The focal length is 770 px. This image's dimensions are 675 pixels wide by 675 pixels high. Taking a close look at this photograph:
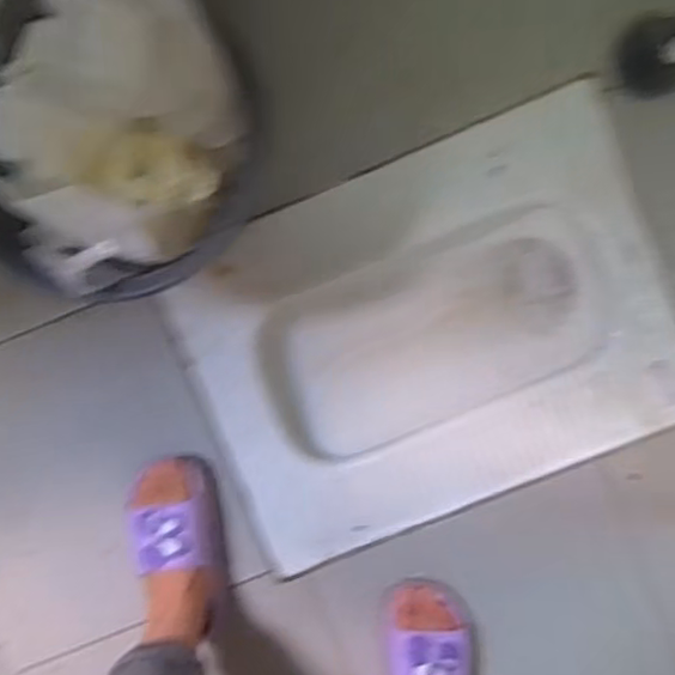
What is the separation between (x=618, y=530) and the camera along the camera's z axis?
1049 millimetres

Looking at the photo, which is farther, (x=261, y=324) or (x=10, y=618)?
(x=10, y=618)

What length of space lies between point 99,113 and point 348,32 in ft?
1.568

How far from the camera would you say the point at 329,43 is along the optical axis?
1.003 m

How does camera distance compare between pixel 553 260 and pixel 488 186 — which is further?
pixel 553 260

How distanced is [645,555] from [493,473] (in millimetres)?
245

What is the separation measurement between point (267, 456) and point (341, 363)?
0.168 meters

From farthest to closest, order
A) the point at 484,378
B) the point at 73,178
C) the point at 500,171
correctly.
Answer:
1. the point at 484,378
2. the point at 500,171
3. the point at 73,178

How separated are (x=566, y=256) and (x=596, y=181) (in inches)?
6.15

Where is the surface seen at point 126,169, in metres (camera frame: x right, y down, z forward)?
(-0.180, -0.144, 0.647)

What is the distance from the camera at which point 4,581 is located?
116.1 centimetres

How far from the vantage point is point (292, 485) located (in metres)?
1.003

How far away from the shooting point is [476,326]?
116.4cm

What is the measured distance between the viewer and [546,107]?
937 mm

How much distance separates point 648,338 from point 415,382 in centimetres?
31.4

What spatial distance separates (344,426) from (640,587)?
45.7 cm

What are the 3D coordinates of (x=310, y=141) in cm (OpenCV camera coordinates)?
(-3.7, -27.0, 105.0)

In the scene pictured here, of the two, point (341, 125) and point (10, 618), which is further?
point (10, 618)

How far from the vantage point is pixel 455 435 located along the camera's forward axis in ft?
3.262

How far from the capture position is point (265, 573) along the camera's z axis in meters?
1.009

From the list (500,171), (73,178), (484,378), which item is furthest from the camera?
(484,378)

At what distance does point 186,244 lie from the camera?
658 mm

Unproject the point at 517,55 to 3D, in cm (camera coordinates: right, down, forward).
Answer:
(24.5, -38.4, 103.7)
